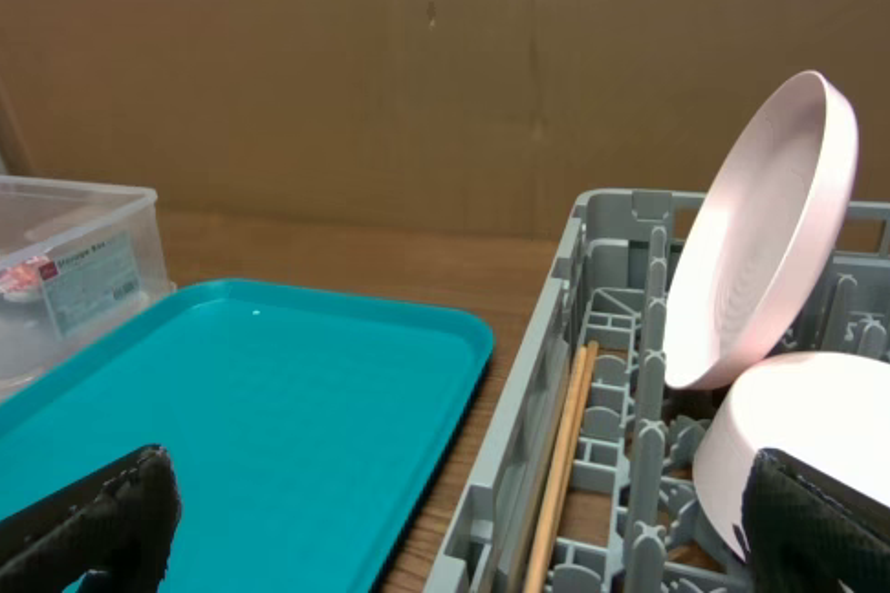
(1) Report the distance the wooden stick at column 586, row 355 lies ahead of the fingertips along the gripper's heading. (Unit: cm) Answer in a sentence.
Solution: Along the gripper's pointing direction, the wooden stick at column 586, row 355 lies ahead of the fingertips by 26.6 cm.
(2) Need the left-right offset of the wooden stick at column 586, row 355 wrt the fingertips. (Unit: cm) Answer in a sentence.
Solution: The off-center distance of the wooden stick at column 586, row 355 from the gripper centerline is 8.5 cm right.
